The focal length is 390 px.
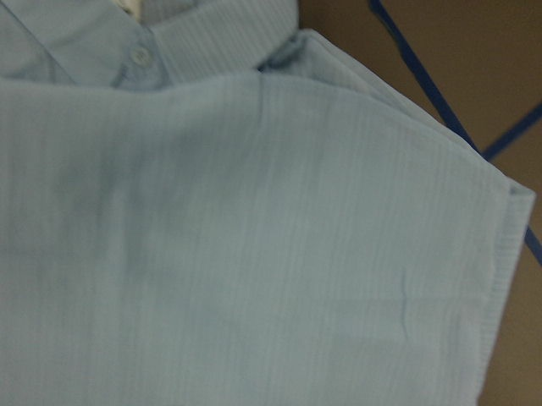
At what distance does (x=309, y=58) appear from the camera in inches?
11.25

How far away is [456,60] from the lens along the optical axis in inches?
11.79

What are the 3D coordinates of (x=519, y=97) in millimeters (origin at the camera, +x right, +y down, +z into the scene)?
(194, -82, 307)

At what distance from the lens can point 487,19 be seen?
0.298 metres

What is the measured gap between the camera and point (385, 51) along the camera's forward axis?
0.962ft

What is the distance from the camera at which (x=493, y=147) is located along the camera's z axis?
30.8 centimetres

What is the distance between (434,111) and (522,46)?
86mm

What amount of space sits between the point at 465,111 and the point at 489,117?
2.0 centimetres

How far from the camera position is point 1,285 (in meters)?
0.281

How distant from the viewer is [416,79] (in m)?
0.298

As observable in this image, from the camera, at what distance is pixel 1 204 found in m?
0.274

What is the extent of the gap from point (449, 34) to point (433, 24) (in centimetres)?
1.5

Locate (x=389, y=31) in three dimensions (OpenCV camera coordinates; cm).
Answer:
(8.8, -12.7, 29.2)

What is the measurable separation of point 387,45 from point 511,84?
0.104 metres

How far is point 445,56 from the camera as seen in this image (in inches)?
11.75

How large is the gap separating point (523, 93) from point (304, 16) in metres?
0.183

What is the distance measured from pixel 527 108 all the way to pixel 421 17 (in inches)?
4.40

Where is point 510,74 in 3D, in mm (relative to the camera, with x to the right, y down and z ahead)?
(185, -100, 304)
